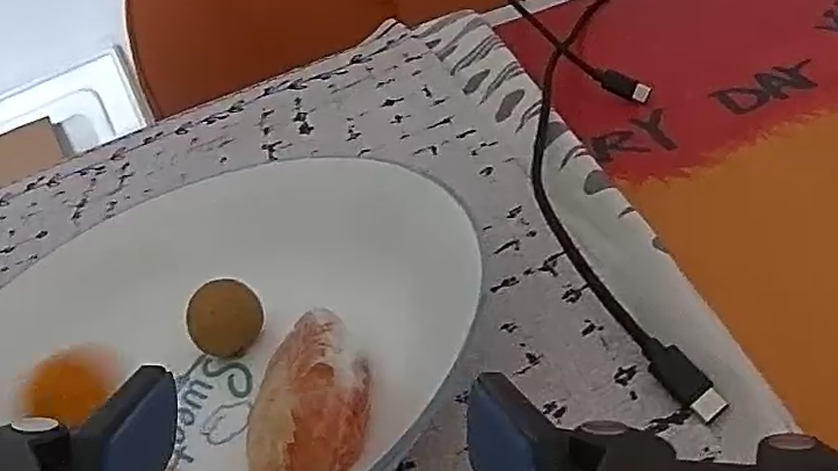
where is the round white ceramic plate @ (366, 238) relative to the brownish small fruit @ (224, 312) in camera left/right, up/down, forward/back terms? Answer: 4.8 cm to the right; 2.5 cm up; 0.8 cm forward
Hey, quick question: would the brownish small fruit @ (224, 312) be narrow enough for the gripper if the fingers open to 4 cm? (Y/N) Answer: Y
